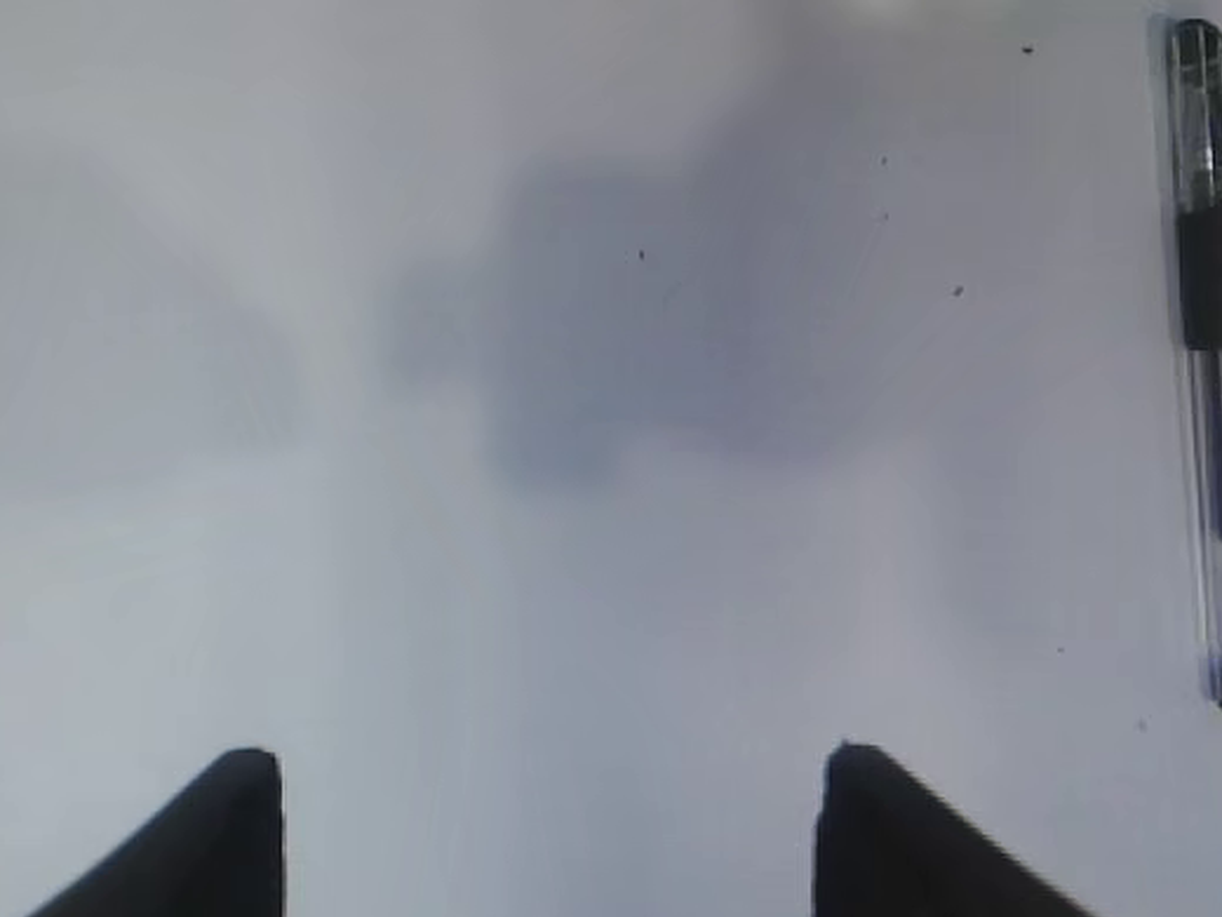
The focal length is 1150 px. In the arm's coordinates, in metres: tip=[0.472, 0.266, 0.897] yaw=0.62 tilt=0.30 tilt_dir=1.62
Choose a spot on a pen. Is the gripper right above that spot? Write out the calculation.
Pen: at (1202, 69)
Where the gripper would land: (446, 609)
Error right in the picture ≈ 0.159 m
Error up in the picture ≈ 0.115 m
Picture right, in the arm's axes = (cos(yaw), sin(yaw)) = (cos(0.62), sin(0.62)) = (0.814, 0.581)
Picture up, in the arm's axes = (-sin(yaw), cos(yaw)) = (-0.581, 0.814)
Move = error right × picture right + error up × picture up = 0.159 × (0.814, 0.581) + 0.115 × (-0.581, 0.814) = (0.063, 0.186) m
Goal = tip + move = (0.472, 0.266) + (0.063, 0.186) = (0.535, 0.452) m
Distance to move = √(0.063² + 0.186²) = 0.196 m
Lined up (within 0.02 m)? 0.196 ≥ 0.02, so no
